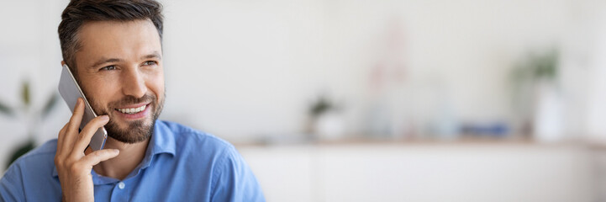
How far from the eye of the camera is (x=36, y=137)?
8.76ft

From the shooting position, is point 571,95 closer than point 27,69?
No

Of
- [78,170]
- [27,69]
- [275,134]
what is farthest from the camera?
[275,134]

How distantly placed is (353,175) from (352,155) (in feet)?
0.36

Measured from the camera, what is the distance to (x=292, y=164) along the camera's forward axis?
9.36 ft

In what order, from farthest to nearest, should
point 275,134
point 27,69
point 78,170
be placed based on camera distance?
1. point 275,134
2. point 27,69
3. point 78,170

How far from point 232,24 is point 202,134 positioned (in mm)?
1814

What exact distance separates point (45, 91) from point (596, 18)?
2997 millimetres

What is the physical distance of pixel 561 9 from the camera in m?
3.25

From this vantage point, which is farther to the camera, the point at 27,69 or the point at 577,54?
the point at 577,54

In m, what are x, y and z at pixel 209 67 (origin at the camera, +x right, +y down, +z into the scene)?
(-0.51, -0.18, 3.02)

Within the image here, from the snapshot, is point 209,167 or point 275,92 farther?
point 275,92

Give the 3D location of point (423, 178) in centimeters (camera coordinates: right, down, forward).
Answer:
(64, 41, 296)

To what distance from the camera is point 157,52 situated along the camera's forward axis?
1.16 meters

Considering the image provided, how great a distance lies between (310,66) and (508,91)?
1.22 meters

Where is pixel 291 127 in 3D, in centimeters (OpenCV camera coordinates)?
(-7, 15, 321)

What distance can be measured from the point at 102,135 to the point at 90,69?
139mm

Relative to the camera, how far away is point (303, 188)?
2.89 metres

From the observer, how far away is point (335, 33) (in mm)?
3238

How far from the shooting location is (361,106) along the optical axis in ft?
10.8

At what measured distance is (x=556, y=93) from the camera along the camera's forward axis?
3.11m

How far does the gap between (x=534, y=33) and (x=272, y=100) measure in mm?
1612

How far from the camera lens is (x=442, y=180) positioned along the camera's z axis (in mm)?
2977
